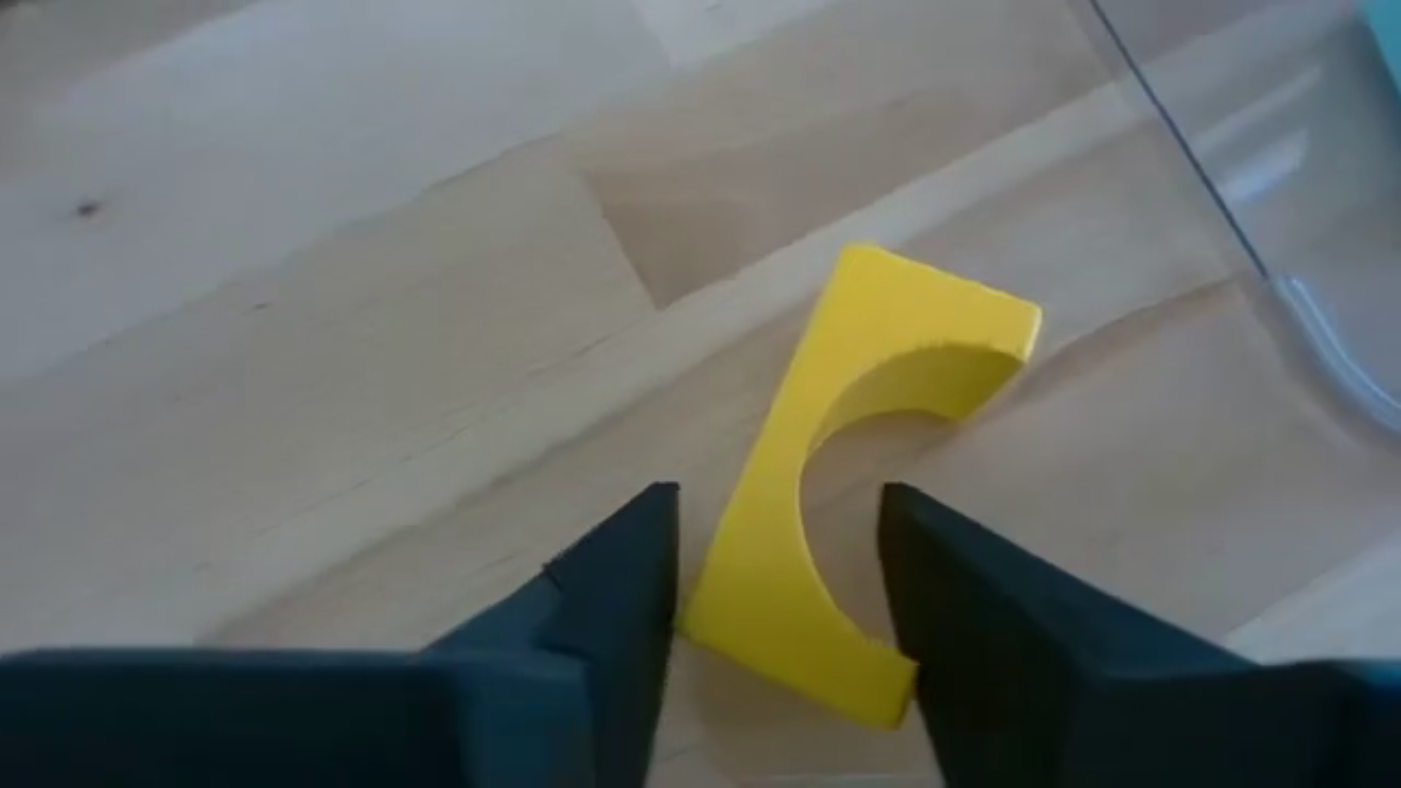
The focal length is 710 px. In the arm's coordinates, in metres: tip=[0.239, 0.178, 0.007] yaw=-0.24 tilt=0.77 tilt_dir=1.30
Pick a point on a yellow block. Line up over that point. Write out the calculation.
Yellow block: pixel (767, 522)
Going straight down, the gripper lands at: (772, 523)
Gap right in the image ≈ -0.003 m
Gap up in the image ≈ -0.005 m
Image right, in the arm's axes = (cos(yaw), sin(yaw)) = (cos(-0.24), sin(-0.24)) = (0.971, -0.238)
Image up, in the arm's axes = (-sin(yaw), cos(yaw)) = (0.238, 0.971)
Move = gap right × image right + gap up × image up = -0.003 × (0.971, -0.238) + (-0.005) × (0.238, 0.971) = (-0.004, -0.004) m
Target = tip + move = (0.239, 0.178) + (-0.004, -0.004) = (0.235, 0.174) m
Distance to move = √((-0.004)² + (-0.004)²) = 0.006 m
Lined up before the move (within 0.02 m)? 0.006 < 0.02, so yes
